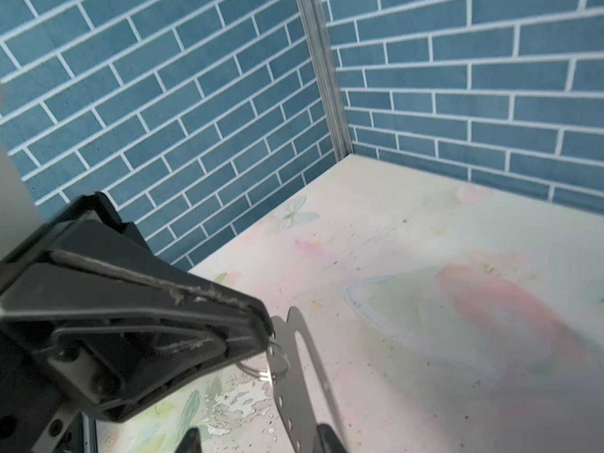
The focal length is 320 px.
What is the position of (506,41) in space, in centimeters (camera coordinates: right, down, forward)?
(25.8, -22.1, 48.8)

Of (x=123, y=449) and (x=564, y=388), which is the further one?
(x=123, y=449)

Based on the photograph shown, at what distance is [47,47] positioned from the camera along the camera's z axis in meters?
0.473

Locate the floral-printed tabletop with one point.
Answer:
(482, 404)

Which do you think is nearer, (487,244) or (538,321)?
(538,321)

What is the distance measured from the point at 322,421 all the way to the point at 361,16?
0.633m

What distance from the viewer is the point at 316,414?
366 millimetres

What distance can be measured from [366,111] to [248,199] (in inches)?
12.42

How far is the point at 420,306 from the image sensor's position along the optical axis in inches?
17.44

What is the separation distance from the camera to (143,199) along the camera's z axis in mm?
621

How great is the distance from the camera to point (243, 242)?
680 mm

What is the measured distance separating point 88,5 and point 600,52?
0.676m

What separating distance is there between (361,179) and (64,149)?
22.61 inches

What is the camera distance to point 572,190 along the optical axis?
522 mm

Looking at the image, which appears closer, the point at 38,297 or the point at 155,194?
the point at 38,297

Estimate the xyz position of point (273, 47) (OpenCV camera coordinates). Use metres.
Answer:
(-0.063, -0.340, 0.694)

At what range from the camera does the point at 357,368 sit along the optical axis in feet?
1.307

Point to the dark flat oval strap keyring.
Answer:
[291, 399]

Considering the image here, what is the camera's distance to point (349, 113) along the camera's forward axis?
2.650 ft
